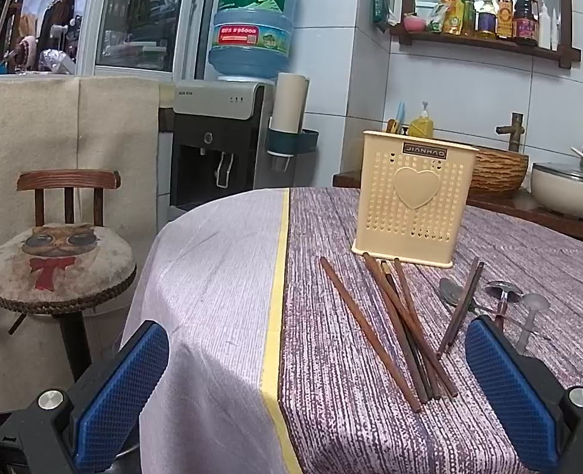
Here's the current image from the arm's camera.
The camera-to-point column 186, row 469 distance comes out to 27 cm.
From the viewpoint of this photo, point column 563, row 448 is 5 cm away.
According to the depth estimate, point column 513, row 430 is 7 cm from the camera.
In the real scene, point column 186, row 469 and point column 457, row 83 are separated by 146 cm, point to point.
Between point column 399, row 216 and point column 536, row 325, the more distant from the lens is point column 399, row 216.
